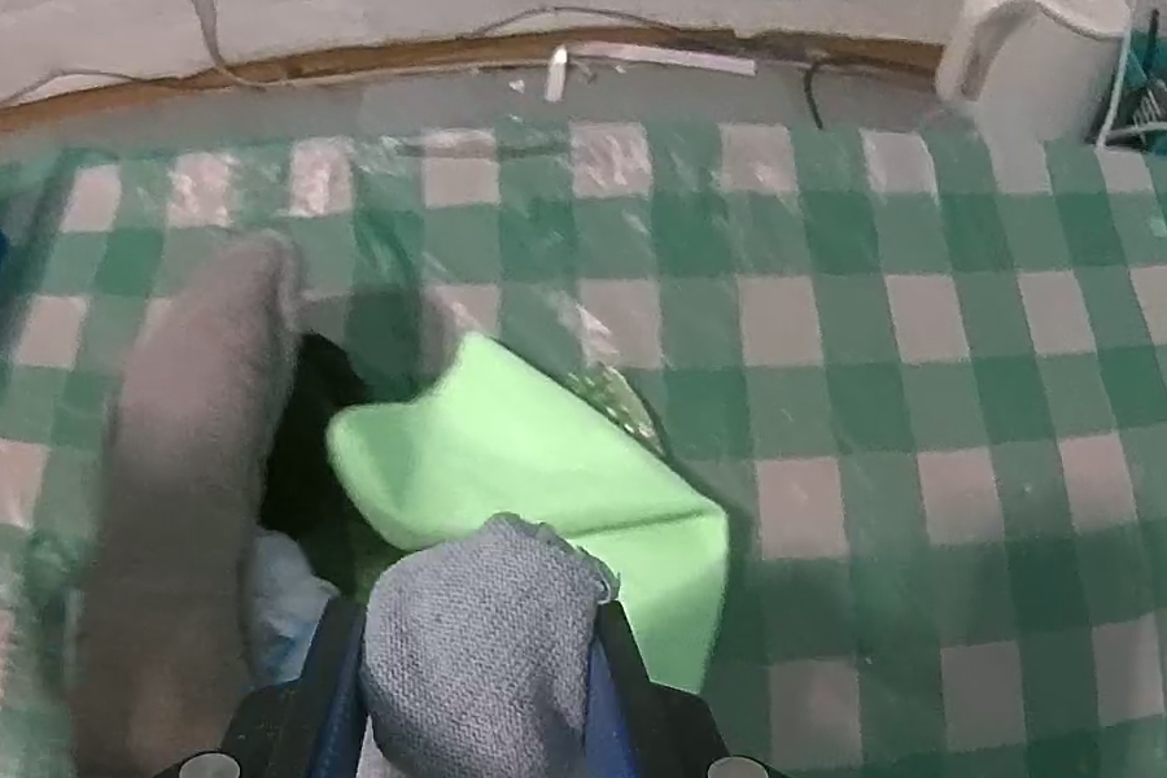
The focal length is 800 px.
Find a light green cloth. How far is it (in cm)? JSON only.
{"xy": [518, 454], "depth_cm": 25.8}
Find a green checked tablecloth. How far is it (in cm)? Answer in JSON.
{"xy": [957, 390], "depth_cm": 25.5}
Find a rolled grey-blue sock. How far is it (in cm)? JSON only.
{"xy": [472, 674], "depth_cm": 10.8}
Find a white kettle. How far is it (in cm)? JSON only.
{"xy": [1041, 39], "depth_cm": 49.5}
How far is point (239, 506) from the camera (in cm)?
20.6
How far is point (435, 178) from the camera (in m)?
0.313
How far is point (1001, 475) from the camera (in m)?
0.241
